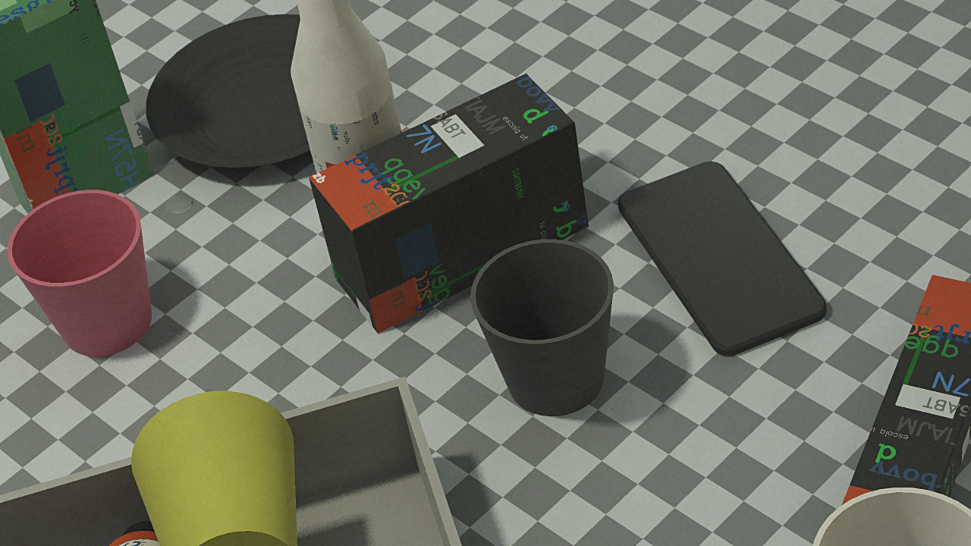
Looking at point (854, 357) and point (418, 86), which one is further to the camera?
point (418, 86)

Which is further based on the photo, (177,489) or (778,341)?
(778,341)

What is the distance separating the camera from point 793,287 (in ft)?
4.174

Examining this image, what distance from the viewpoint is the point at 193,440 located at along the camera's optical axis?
1091 mm

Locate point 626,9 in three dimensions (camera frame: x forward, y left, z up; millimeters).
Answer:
(1496, -104, 193)

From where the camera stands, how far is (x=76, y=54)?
4.399ft

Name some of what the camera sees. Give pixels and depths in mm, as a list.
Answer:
- cup (80, 252): 1337 mm
- plate (231, 95): 1480 mm

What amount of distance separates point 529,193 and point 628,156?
11.8cm

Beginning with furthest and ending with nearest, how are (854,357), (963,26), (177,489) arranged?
(963,26) > (854,357) > (177,489)

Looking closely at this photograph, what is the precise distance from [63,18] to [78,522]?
1.124 feet

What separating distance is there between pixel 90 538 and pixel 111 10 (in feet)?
1.750

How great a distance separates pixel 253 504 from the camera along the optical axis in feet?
3.484

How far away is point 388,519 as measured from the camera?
1194 mm

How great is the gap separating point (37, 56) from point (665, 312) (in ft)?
1.437

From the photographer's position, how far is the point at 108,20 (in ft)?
5.150

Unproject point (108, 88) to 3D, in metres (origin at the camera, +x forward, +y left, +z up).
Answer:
(1.371, 0.253, 0.124)

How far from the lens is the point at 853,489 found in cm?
112.2

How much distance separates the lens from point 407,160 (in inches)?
50.11
